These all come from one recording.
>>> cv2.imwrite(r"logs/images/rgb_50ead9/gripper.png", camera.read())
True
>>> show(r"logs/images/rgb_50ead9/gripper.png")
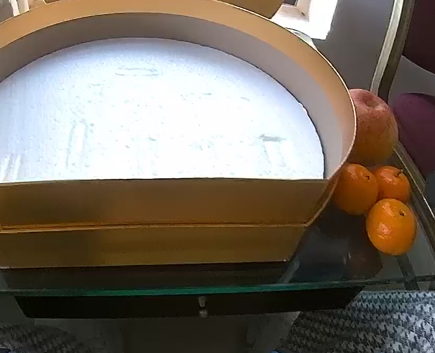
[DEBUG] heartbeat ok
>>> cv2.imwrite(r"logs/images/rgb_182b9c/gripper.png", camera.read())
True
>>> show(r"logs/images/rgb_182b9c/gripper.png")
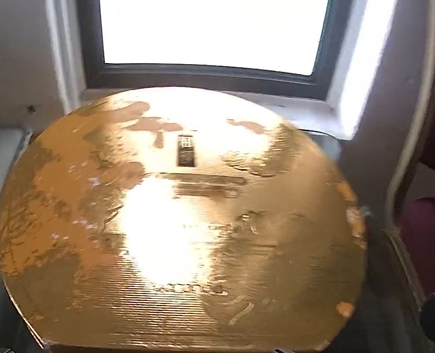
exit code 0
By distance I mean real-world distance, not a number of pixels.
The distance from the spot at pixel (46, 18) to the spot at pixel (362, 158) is 20.9 in.
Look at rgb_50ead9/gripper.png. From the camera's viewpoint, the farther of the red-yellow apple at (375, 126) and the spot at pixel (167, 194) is the red-yellow apple at (375, 126).
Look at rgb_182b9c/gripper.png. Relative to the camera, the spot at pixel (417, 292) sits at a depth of 16.5 in.
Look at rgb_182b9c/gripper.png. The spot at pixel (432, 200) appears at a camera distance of 22.6 in.
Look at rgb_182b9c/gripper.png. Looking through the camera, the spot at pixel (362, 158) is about 23.8 in away.
